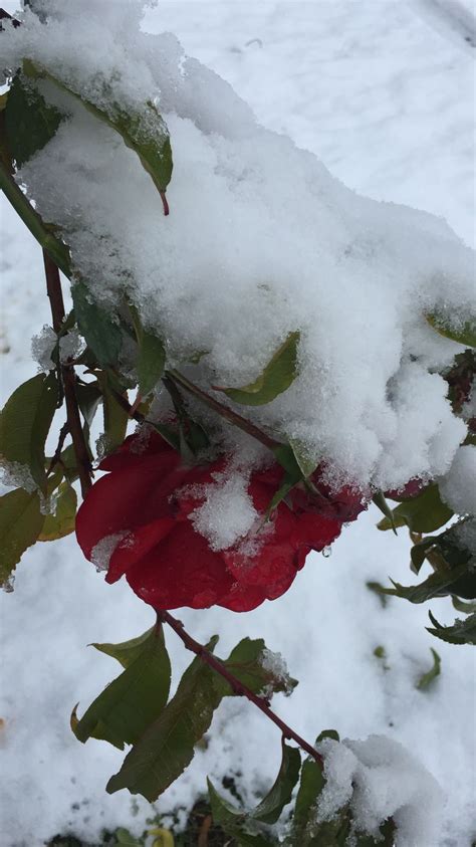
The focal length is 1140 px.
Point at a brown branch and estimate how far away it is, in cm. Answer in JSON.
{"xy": [67, 377], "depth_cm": 37.4}
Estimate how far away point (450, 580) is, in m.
0.39
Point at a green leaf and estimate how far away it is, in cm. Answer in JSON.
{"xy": [171, 734], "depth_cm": 41.7}
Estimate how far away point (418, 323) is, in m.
0.35
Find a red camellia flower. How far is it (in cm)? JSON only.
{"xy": [173, 542], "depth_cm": 32.6}
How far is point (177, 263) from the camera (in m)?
0.32
